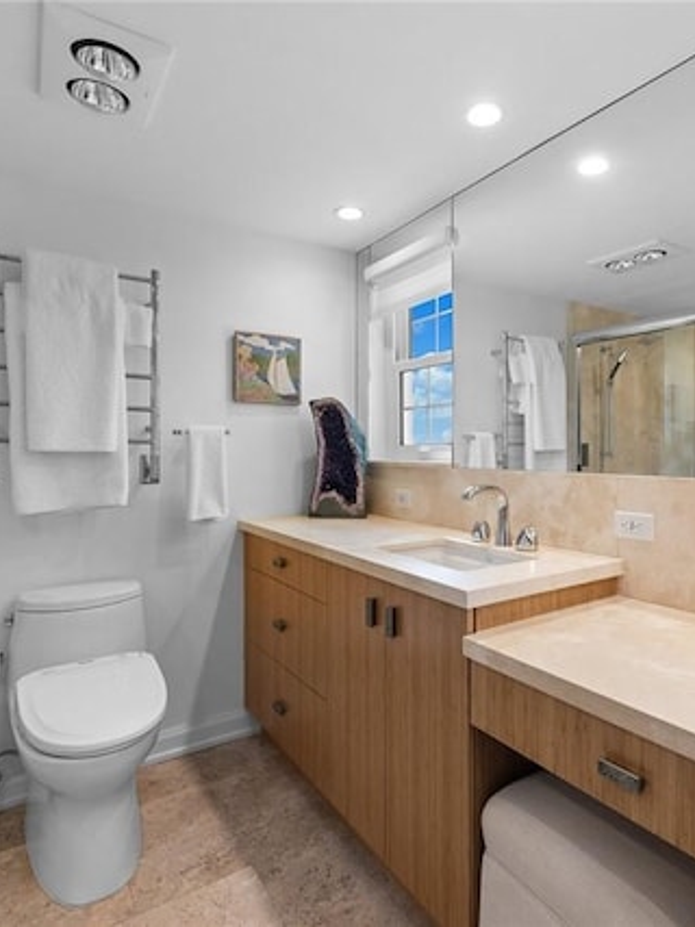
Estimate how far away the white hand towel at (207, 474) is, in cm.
240.6
